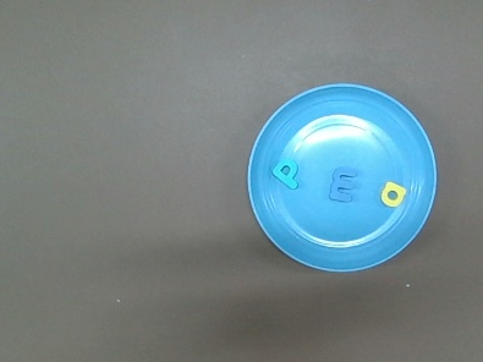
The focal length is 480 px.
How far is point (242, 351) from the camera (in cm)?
54.0
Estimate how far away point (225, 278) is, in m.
0.530
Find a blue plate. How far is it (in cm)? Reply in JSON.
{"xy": [342, 169], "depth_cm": 51.2}
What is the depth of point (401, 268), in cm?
53.5
